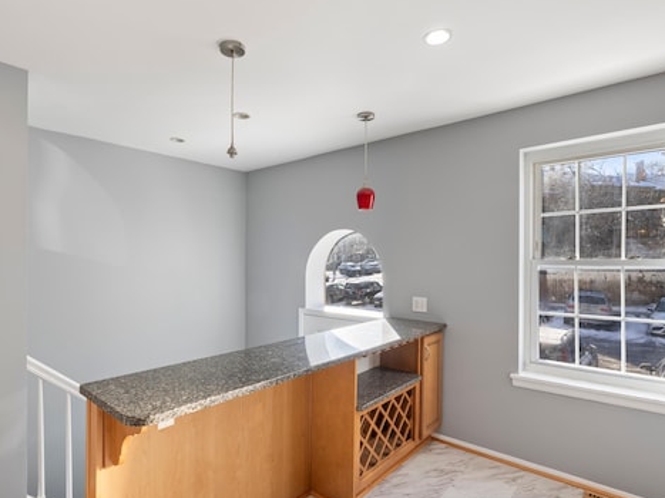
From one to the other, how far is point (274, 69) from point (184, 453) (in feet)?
6.23

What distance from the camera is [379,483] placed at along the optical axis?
227cm

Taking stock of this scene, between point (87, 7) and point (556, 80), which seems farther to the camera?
point (556, 80)

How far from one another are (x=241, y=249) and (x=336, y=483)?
287cm

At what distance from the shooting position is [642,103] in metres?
2.32

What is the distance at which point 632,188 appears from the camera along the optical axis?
7.94 feet

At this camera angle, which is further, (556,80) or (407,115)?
(407,115)

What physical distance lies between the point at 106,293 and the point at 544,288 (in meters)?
3.37

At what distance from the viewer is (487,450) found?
272 cm

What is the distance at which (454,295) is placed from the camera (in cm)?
291

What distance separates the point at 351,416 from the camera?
198 centimetres

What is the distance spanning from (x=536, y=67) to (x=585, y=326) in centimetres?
156

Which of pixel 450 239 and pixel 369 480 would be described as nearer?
pixel 369 480

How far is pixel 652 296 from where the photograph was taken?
7.68 feet

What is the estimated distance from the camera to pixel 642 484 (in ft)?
7.34

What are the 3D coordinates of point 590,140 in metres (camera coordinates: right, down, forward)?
(1.52, -0.64, 2.50)

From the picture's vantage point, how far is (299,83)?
7.32ft

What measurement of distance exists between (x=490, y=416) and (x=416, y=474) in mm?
687

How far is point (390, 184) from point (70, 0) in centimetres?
238

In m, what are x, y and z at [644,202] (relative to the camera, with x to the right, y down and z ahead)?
(1.74, -0.25, 2.38)

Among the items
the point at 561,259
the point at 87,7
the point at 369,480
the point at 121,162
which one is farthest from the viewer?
the point at 121,162

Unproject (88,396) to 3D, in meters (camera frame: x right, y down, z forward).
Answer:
(-0.83, 0.50, 1.22)

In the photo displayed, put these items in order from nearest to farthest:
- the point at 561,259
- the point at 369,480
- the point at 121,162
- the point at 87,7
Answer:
the point at 87,7 → the point at 369,480 → the point at 561,259 → the point at 121,162
